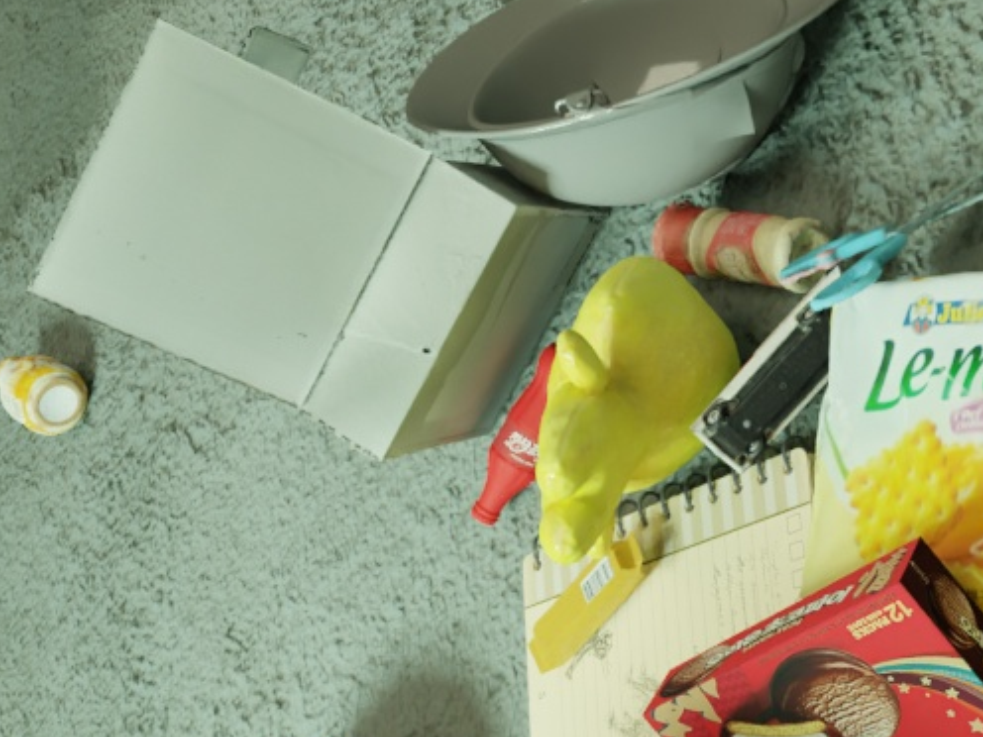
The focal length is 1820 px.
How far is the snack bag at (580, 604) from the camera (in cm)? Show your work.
Edges: (641, 548), (533, 660)
Actual span ≈ 8.5 cm
Span in the image = √((641 − 533)² + (660 − 548)²) = 156 px
Distance = focal length × actual span ÷ span in the image = 1820 × 8.5 ÷ 156 = 99.2 cm
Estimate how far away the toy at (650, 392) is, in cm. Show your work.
Edges: (683, 274), (552, 564)
Actual span ≈ 16.6 cm
Span in the image = √((683 − 552)² + (564 − 274)²) = 318 px
Distance = focal length × actual span ÷ span in the image = 1820 × 16.6 ÷ 318 = 95.0 cm
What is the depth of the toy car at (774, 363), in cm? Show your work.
Edges: (834, 278), (697, 438)
Actual span ≈ 10.9 cm
Span in the image = √((834 − 697)² + (438 − 278)²) = 211 px
Distance = focal length × actual span ÷ span in the image = 1820 × 10.9 ÷ 211 = 94.0 cm
